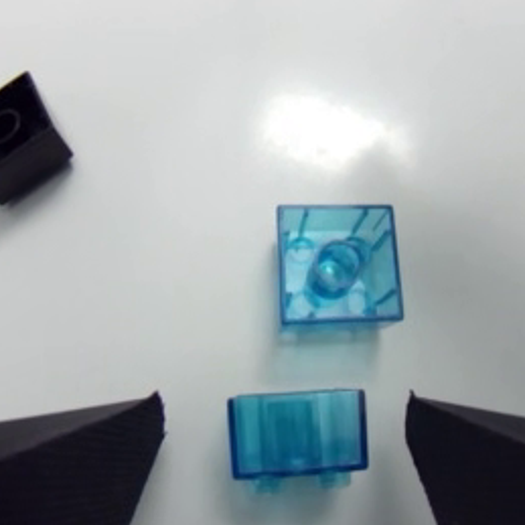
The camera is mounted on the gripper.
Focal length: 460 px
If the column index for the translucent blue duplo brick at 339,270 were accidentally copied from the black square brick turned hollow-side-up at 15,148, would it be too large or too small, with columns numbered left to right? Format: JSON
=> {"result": "too small"}
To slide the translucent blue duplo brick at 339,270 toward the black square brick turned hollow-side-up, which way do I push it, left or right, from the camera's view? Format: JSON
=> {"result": "left"}
